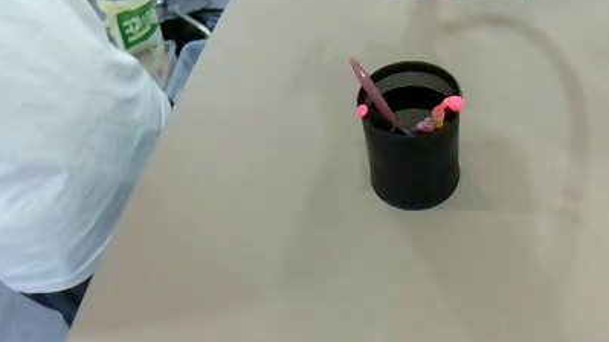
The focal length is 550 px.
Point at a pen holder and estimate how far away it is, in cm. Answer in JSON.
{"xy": [414, 167], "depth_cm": 43.0}
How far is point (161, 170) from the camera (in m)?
0.572
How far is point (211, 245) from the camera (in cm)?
51.2
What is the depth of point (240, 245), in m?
0.504
